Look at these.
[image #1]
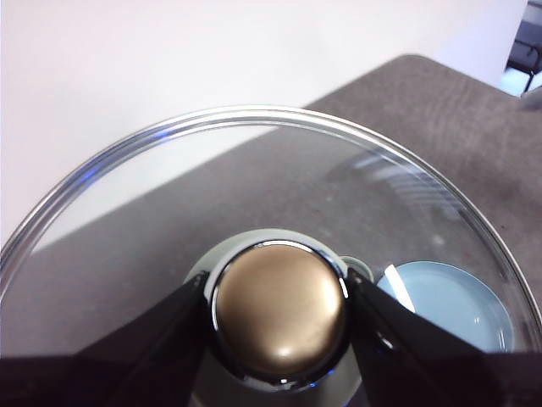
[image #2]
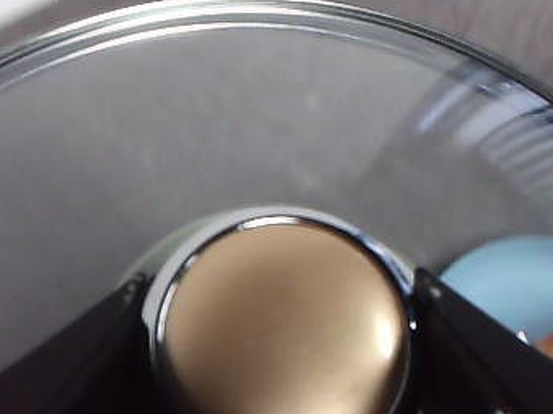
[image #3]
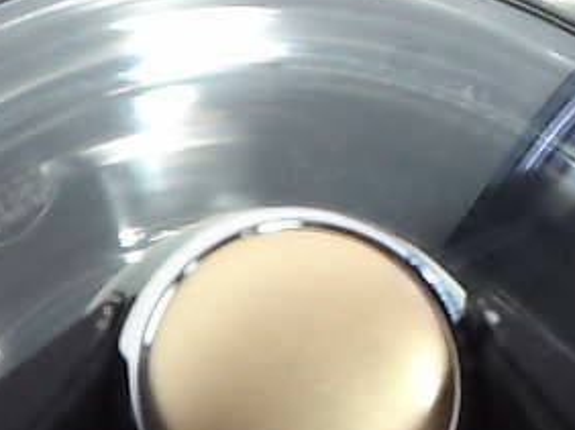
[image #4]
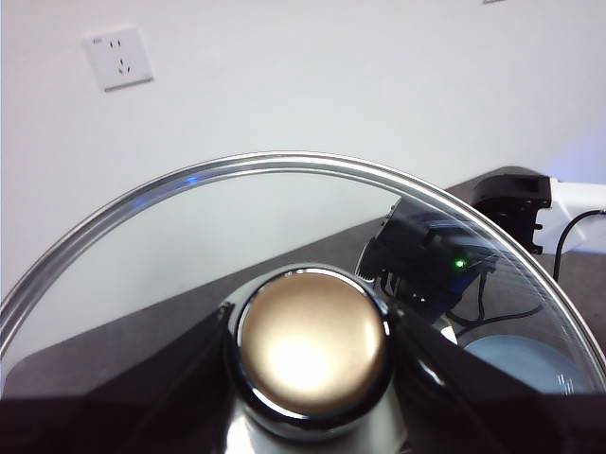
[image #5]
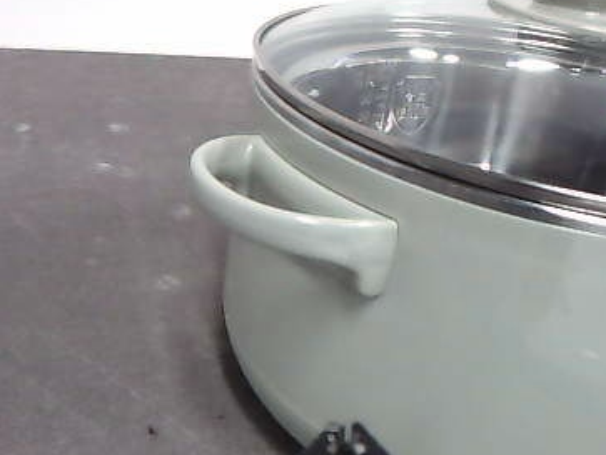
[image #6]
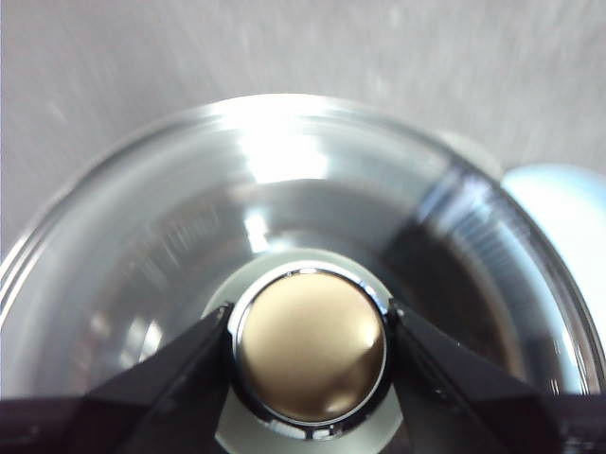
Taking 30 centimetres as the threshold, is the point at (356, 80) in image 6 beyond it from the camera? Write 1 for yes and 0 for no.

1

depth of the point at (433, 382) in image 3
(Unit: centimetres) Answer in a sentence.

As far as I can tell, the point at (433, 382) in image 3 is 11 centimetres from the camera.

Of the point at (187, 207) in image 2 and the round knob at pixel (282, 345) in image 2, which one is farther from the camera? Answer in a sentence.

Between the round knob at pixel (282, 345) in image 2 and the point at (187, 207) in image 2, the greater distance from the camera belongs to the point at (187, 207) in image 2.

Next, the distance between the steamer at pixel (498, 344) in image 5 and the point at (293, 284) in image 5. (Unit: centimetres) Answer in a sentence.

The 3D distance between the steamer at pixel (498, 344) in image 5 and the point at (293, 284) in image 5 comes to 7 centimetres.

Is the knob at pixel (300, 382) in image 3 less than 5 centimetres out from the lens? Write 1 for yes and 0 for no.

0

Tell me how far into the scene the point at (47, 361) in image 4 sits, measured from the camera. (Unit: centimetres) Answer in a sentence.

The point at (47, 361) in image 4 is at a depth of 84 centimetres.

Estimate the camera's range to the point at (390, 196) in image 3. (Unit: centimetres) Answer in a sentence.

The estimated depth of the point at (390, 196) in image 3 from the camera is 19 centimetres.

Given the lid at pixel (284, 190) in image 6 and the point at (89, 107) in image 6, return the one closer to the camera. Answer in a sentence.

Comparing how far the lid at pixel (284, 190) in image 6 and the point at (89, 107) in image 6 are from the camera, the nearer is the lid at pixel (284, 190) in image 6.

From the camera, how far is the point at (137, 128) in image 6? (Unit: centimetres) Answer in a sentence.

Along the camera's viewing axis, the point at (137, 128) in image 6 is 38 centimetres out.

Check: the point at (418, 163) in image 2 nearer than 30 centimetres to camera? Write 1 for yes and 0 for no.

0

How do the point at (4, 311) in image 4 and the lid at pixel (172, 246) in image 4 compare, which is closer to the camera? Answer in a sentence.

Between the point at (4, 311) in image 4 and the lid at pixel (172, 246) in image 4, the one more in the foreground is the point at (4, 311) in image 4.

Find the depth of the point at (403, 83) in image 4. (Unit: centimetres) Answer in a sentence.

The point at (403, 83) in image 4 has a depth from the camera of 102 centimetres.

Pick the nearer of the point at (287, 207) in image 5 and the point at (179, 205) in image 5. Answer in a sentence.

Looking at the point at (287, 207) in image 5 and the point at (179, 205) in image 5, what sits nearer the lens is the point at (287, 207) in image 5.

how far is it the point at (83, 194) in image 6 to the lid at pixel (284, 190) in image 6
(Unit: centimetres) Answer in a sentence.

distance from the point at (83, 194) in image 6 to the lid at pixel (284, 190) in image 6 is roughly 9 centimetres

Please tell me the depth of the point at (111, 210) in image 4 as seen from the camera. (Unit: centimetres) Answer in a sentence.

The distance between the lens and the point at (111, 210) in image 4 is 19 centimetres.

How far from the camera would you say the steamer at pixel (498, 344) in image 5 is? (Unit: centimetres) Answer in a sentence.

The camera depth at the steamer at pixel (498, 344) in image 5 is 21 centimetres.

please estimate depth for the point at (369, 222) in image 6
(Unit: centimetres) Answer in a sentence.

Looking through the camera, the point at (369, 222) in image 6 is about 20 centimetres away.

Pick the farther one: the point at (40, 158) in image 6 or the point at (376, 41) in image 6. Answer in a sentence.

Between the point at (40, 158) in image 6 and the point at (376, 41) in image 6, the more distant from the lens is the point at (376, 41) in image 6.

